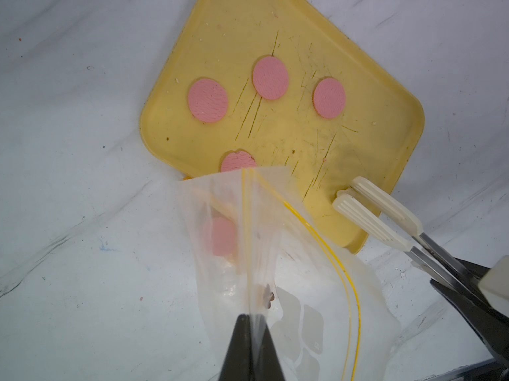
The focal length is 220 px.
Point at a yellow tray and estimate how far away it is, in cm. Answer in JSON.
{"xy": [362, 143], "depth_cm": 28.7}
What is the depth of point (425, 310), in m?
0.355
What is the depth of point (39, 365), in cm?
24.3
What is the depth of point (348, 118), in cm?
27.8
